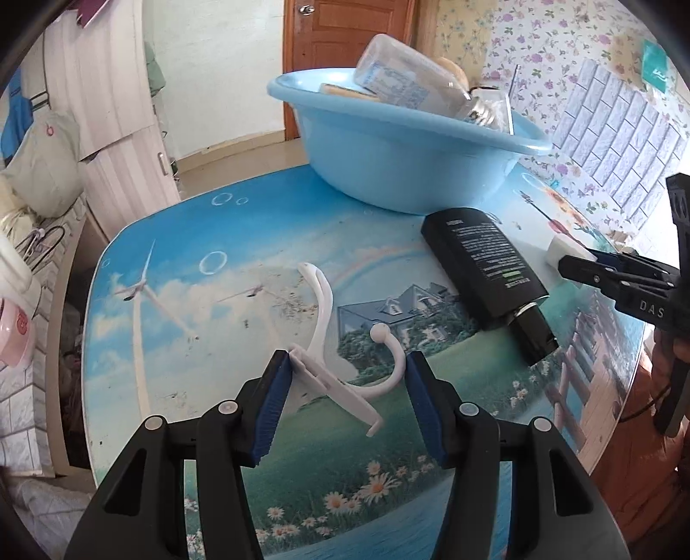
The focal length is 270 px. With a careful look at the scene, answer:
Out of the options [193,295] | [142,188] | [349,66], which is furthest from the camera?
[349,66]

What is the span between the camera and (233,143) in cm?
127.6

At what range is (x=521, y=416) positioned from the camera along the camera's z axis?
0.359 ft

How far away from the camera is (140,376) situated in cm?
11.1

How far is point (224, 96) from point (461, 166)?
1503 millimetres

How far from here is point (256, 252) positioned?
0.560 ft

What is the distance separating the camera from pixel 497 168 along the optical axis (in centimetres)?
14.7

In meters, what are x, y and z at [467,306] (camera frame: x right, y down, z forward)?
(0.074, 0.011, 0.150)

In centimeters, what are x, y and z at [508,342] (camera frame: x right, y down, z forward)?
(9.8, 3.3, 13.7)

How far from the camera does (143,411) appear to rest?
10.0 centimetres

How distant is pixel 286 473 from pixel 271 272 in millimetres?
115

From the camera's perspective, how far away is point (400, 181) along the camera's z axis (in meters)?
0.161

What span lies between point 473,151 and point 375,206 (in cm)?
9.6

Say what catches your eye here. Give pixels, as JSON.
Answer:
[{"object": "white brick-pattern panel", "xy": [621, 142]}]

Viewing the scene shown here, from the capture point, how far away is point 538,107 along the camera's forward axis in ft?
2.787

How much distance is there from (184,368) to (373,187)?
6.52 inches

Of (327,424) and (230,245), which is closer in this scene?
(327,424)

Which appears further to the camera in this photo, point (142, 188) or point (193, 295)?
point (142, 188)
